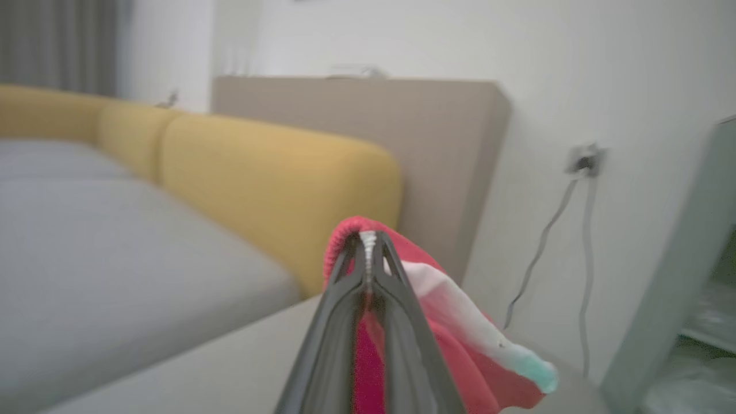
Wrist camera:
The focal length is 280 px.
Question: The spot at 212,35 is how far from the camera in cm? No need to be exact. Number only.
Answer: 148

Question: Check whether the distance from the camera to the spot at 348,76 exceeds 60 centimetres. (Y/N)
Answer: Y

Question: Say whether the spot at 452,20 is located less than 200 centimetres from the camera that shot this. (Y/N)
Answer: Y

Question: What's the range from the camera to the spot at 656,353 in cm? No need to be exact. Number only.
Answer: 56

